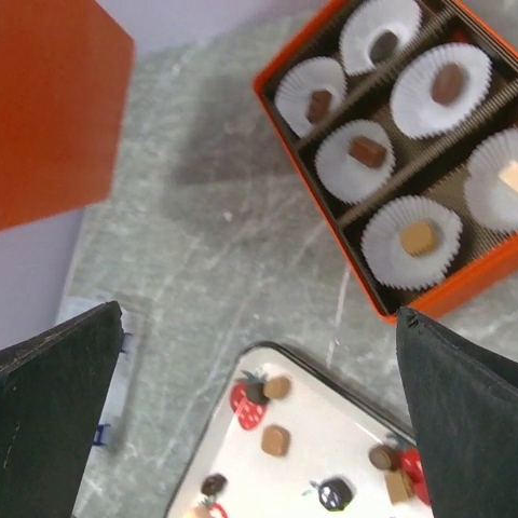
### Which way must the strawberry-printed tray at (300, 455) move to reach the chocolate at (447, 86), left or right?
right

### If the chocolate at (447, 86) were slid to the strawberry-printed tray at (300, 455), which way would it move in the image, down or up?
down

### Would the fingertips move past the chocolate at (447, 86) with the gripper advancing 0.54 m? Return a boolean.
true

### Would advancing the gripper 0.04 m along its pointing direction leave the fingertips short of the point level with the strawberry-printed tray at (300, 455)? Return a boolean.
true

